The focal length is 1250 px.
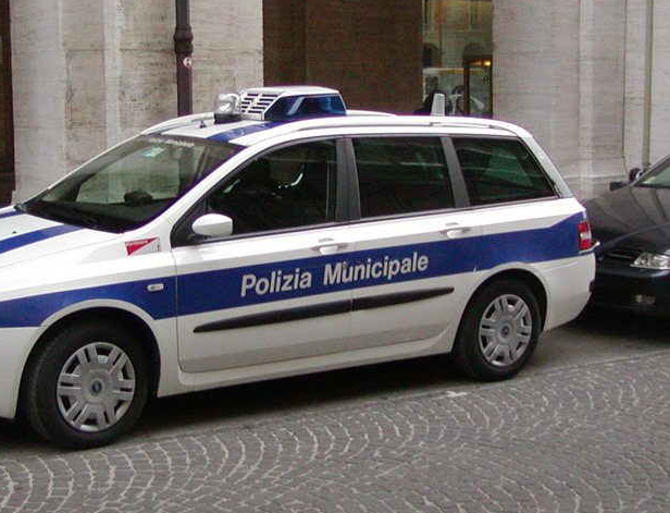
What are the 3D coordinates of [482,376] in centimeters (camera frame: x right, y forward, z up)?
(90, 775, -73)

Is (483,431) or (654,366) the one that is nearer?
(483,431)

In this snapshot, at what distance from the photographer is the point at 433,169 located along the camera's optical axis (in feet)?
24.8

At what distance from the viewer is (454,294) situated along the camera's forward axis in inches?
295

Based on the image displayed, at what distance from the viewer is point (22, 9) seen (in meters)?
10.5

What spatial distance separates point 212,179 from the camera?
6.62 metres

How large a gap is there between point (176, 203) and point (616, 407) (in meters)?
2.79

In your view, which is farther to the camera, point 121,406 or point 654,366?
point 654,366

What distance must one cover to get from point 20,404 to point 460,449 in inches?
86.6

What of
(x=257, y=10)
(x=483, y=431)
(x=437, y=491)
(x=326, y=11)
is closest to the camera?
(x=437, y=491)

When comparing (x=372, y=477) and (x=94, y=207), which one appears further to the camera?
(x=94, y=207)

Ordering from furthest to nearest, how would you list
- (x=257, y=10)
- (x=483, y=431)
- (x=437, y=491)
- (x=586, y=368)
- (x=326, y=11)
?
(x=326, y=11)
(x=257, y=10)
(x=586, y=368)
(x=483, y=431)
(x=437, y=491)

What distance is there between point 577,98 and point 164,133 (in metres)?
7.25

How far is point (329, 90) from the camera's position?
24.9 ft

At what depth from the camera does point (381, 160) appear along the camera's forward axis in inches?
288

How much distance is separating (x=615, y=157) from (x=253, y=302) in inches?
332

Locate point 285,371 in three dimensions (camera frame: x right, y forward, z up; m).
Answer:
(-0.27, 6.89, -0.63)

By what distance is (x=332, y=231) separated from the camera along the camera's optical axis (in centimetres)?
698

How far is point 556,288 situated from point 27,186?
4782mm

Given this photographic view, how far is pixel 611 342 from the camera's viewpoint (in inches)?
366

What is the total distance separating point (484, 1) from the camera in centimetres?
2016

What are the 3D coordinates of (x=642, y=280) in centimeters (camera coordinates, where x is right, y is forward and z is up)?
(218, 902, -17)

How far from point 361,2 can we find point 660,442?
12.4m
